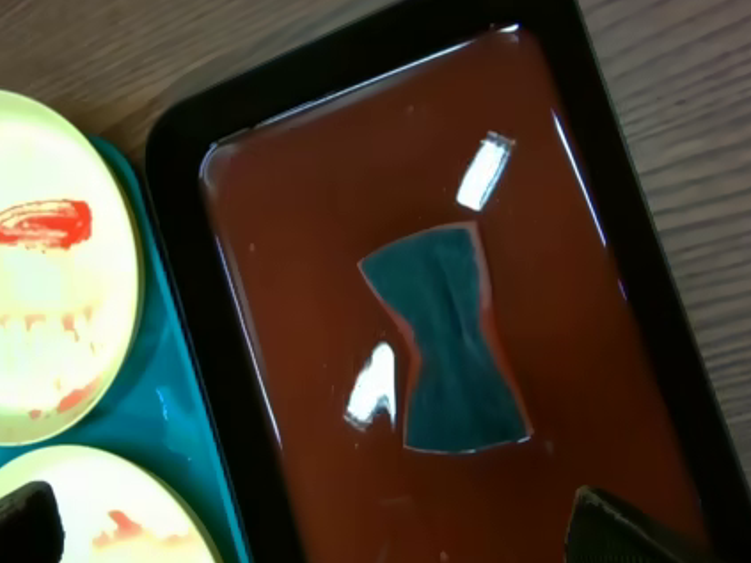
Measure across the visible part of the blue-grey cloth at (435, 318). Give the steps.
Physical size: about 9.0 cm
Endpoints: (414, 235), (470, 452)
Size in the image = sqrt((470 - 414)^2 + (452 - 235)^2) = 224 px
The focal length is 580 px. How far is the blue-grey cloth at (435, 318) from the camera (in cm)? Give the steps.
Depth = focal length * physical size / size in the image = 580 * 9.0 / 224 = 23.3 cm
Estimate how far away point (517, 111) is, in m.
0.25
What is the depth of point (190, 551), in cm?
28.4
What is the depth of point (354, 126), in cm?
26.9
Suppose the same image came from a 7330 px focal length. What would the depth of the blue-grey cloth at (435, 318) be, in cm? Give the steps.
Depth = focal length * physical size / size in the image = 7330 * 9.0 / 224 = 294.5 cm
